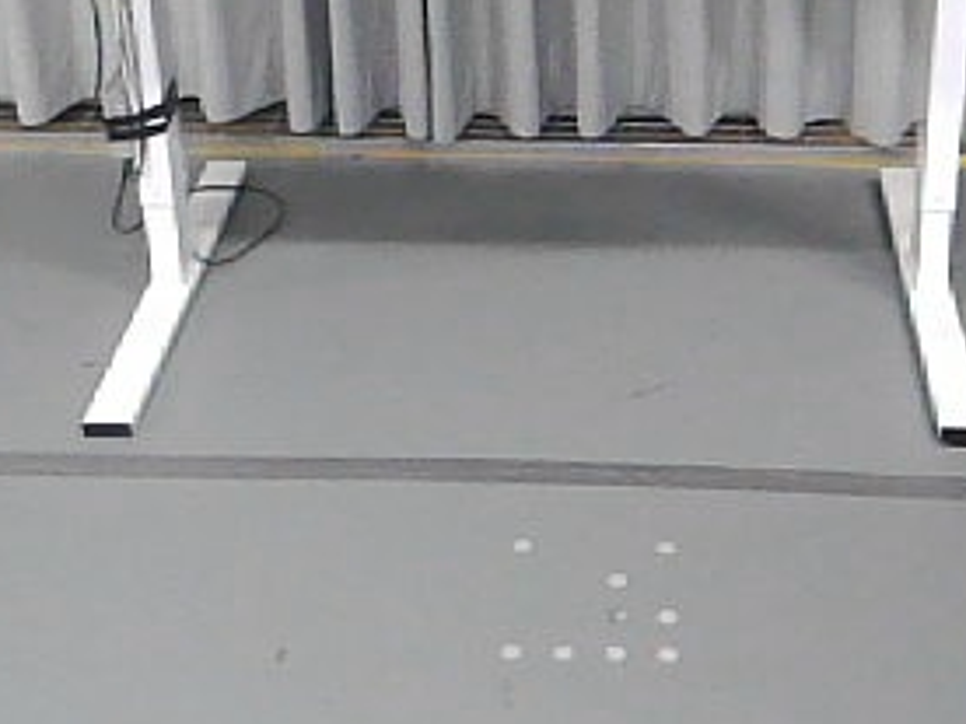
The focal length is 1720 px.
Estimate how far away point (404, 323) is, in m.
2.314
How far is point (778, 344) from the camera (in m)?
2.319
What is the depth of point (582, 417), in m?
2.171
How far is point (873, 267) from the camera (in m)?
2.442
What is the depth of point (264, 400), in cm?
218.4
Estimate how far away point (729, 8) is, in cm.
270.8
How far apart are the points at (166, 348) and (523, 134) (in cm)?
71.5
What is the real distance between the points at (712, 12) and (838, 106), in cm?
27.2
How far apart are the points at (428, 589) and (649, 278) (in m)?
0.703
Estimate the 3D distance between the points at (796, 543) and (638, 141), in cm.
92.0
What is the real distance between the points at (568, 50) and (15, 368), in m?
0.957
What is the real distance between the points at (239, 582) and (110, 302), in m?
0.641
